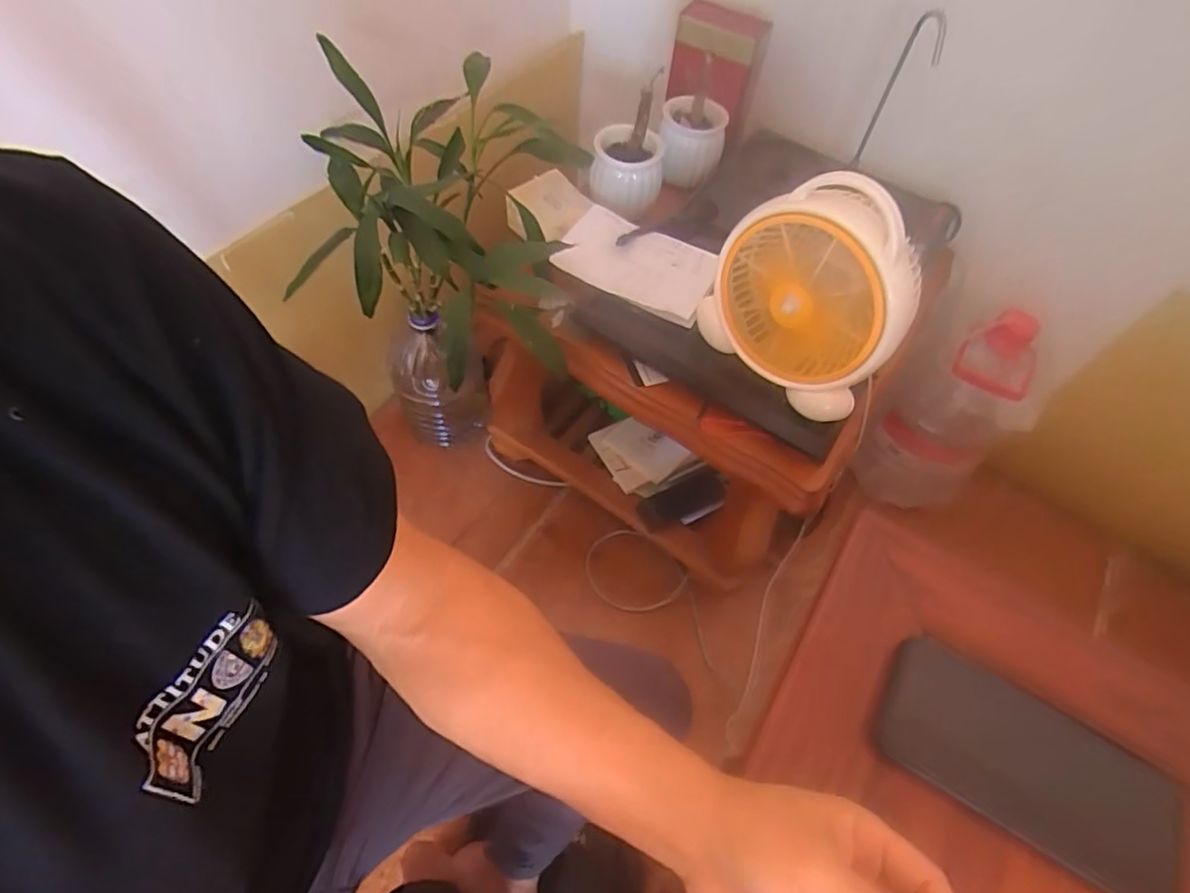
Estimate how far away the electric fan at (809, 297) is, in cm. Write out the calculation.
Opposite edges: (883, 187), (752, 371)
Real size ≈ 25.1 cm
Size in pixels = √((883 - 752)² + (371 - 187)²) = 226 px
Focal length ≈ 600 px
Distance from the camera = focal length × real size / size in pixels = 600 × 25.1 / 226 = 66.6 cm
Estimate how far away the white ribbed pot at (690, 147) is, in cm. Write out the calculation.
Opposite edges: (689, 95), (689, 189)
Real size ≈ 15.6 cm
Size in pixels = 189 - 95 = 94 px
Distance from the camera = focal length × real size / size in pixels = 600 × 15.6 / 94 = 99.6 cm
